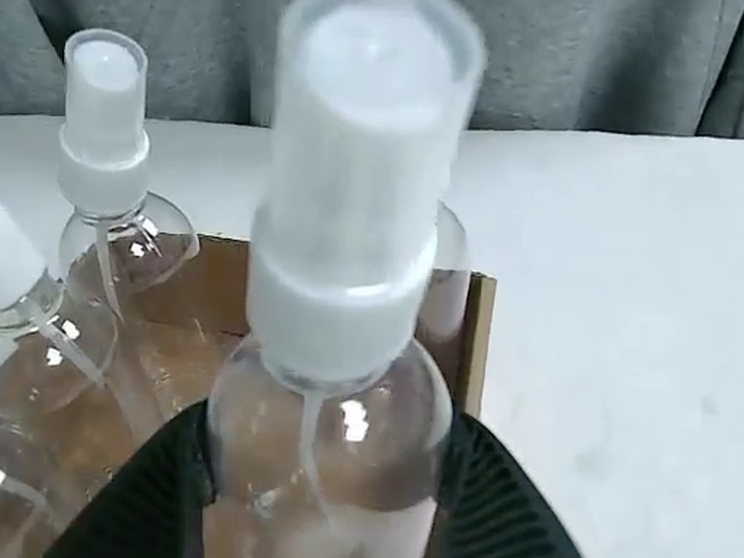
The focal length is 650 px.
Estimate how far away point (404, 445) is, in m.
0.114
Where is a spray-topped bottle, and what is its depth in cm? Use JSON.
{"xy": [128, 240], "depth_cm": 18.1}
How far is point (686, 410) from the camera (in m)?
0.250
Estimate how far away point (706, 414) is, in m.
0.248
